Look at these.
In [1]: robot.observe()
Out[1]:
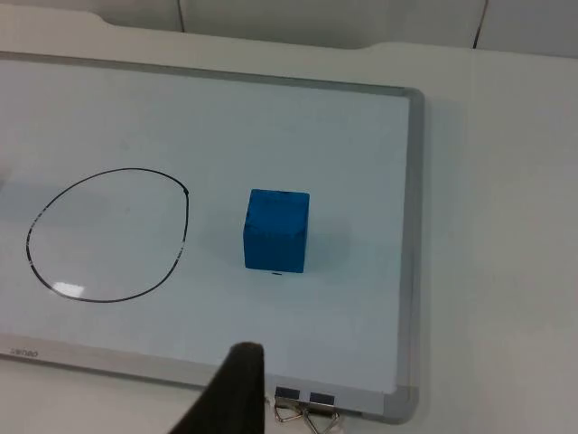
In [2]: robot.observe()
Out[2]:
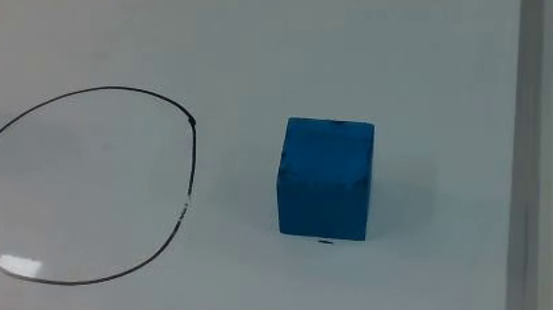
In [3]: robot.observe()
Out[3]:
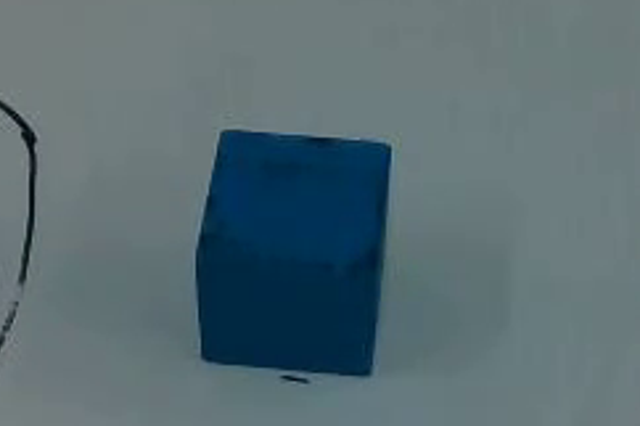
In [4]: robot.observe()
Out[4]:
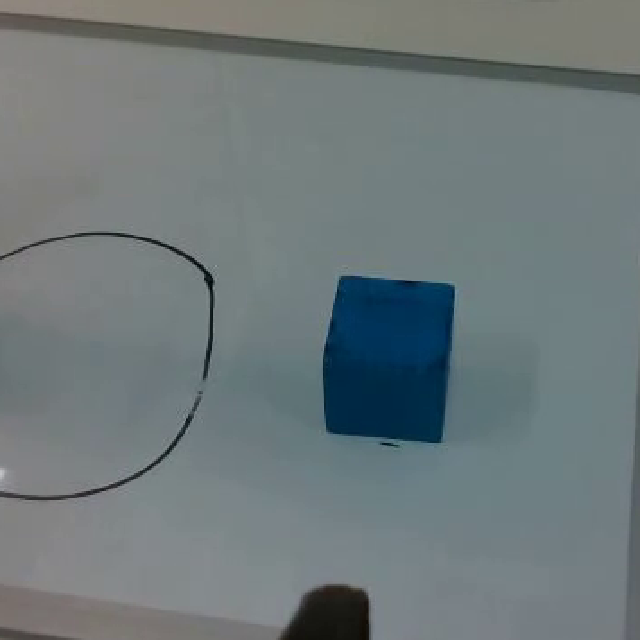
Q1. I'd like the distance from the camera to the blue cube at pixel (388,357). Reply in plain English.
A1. Close to 430 mm.

